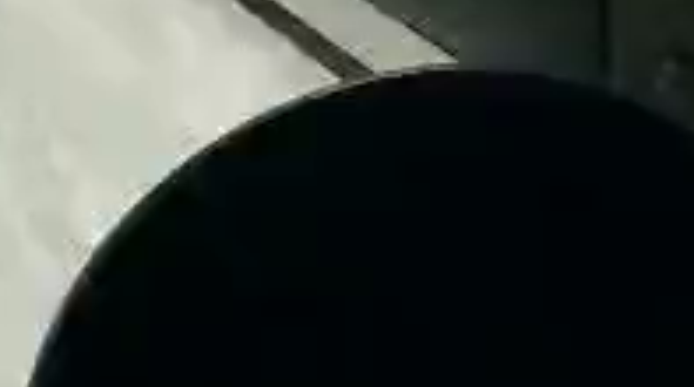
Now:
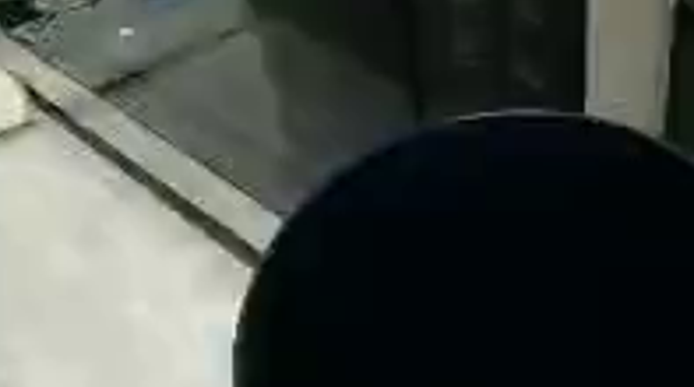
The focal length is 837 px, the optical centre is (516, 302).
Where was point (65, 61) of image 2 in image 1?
out of view
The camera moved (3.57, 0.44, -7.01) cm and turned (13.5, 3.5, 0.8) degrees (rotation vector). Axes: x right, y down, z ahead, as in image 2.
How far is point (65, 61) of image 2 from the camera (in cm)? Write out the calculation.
In image 1: out of view, so can't triangulate
Estimated depth ≈ 45.0 cm
